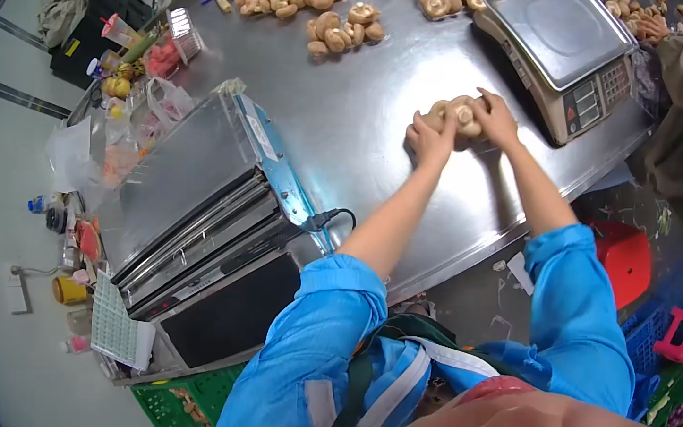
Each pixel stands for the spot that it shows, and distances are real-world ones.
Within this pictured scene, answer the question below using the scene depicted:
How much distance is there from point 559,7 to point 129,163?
1150 mm

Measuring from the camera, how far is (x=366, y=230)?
0.377m

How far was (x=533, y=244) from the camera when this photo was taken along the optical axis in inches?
13.46

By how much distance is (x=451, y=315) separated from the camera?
1336mm

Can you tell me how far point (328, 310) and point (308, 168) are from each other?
39.6 centimetres

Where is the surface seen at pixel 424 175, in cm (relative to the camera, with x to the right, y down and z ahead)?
(12.3, -5.5, 41.5)

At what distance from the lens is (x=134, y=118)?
0.725 m

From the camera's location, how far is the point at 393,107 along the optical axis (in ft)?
1.843

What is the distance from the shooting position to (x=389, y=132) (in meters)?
0.558

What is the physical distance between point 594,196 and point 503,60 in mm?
1308

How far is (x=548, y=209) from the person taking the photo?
0.344 m

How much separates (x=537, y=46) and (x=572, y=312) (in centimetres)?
48.3

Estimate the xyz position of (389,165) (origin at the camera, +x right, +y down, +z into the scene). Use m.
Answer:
(0.094, -0.093, 0.559)

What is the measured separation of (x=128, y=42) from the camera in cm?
70.5

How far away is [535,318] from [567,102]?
1.422 ft

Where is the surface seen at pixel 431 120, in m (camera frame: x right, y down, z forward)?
(0.154, -0.160, 0.466)

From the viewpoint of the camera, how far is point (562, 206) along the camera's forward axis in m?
0.335
